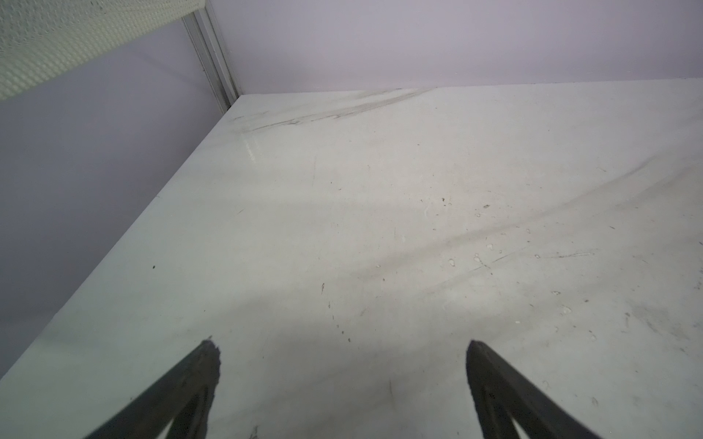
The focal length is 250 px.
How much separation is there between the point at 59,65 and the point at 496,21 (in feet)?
1.431

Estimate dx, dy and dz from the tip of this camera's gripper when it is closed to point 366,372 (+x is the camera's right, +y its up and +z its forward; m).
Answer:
(0.013, -0.034, 0.050)

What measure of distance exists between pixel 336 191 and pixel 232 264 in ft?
0.362

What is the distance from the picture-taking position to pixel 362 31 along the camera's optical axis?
360 mm

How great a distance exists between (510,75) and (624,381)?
37.7cm

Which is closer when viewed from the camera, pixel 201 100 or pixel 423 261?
pixel 423 261

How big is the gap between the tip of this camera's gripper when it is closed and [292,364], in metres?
0.073

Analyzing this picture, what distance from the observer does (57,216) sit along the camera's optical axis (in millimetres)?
215

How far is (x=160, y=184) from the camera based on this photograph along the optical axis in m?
0.298

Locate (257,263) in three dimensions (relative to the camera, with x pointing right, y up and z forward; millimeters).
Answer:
(-71, -36, 200)

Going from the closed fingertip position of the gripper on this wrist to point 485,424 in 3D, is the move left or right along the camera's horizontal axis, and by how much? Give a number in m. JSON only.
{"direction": "right", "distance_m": 0.049}

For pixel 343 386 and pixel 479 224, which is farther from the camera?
pixel 479 224

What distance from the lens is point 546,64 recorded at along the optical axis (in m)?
0.352

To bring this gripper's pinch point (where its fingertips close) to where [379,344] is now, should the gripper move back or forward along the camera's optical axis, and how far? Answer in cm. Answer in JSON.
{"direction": "forward", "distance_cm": 5.9}

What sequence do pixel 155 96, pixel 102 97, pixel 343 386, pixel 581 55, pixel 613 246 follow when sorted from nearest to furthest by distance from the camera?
pixel 343 386
pixel 613 246
pixel 102 97
pixel 155 96
pixel 581 55

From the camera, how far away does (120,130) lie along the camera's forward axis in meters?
0.266

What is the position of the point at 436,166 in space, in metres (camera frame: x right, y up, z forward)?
(0.094, 0.048, 0.254)

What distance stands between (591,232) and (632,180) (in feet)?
0.266

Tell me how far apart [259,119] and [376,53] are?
0.200 m

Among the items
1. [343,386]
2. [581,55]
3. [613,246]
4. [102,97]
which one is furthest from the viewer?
[581,55]

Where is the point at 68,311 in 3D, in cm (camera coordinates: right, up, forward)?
(-21.3, -6.9, 19.0)

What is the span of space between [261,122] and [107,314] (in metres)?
0.262

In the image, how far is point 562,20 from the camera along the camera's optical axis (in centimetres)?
31.7

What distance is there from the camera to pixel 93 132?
242 millimetres

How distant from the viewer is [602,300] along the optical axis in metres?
0.157

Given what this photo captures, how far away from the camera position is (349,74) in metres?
0.402
